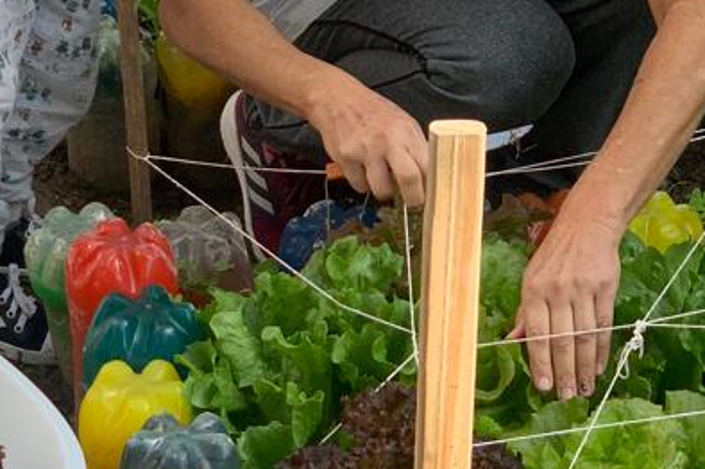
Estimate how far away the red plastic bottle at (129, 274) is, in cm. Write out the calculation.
Edges: (152, 223), (76, 399)
Physical span ~ 26.9 cm
Span in pixels = sqrt((152 - 76)**2 + (399 - 223)**2) = 192 px
Focal length ~ 2030 px
Distance = focal length * physical span / span in pixels = 2030 * 26.9 / 192 = 284.4 cm
